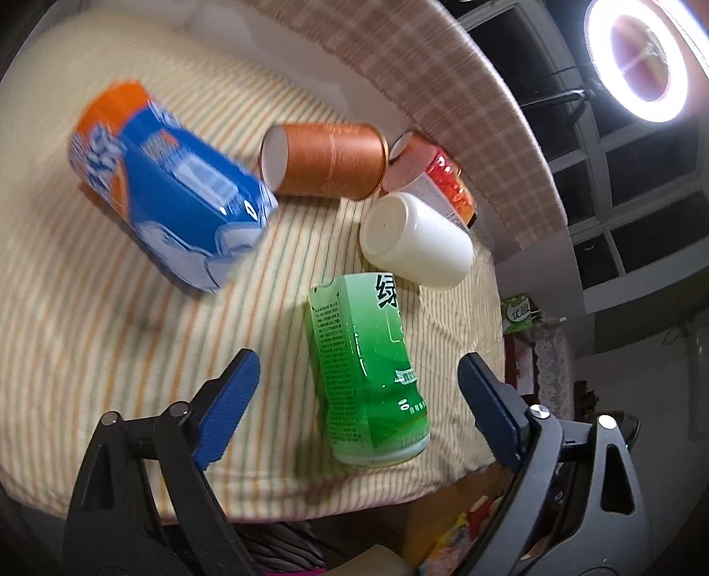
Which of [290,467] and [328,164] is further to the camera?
[328,164]

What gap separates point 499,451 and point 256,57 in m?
0.402

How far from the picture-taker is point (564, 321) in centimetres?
89.1

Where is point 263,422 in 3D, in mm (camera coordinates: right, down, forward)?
(-58, 88, 148)

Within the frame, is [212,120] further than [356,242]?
No

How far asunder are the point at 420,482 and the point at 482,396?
0.678 ft

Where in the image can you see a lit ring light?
(643, 58)

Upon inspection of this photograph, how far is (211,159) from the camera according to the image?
0.107 m

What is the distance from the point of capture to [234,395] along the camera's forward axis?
0.085 metres

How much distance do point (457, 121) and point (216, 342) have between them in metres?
0.368

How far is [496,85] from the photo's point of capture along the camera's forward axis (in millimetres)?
240

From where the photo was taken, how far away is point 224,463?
0.121 m

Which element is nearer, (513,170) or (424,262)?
(424,262)

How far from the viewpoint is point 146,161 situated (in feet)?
0.282

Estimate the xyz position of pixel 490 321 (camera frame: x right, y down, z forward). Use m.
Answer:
(0.233, 0.070, 0.427)

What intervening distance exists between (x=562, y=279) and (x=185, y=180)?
89.0cm

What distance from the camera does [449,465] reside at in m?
0.253

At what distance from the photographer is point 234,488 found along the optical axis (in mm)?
117
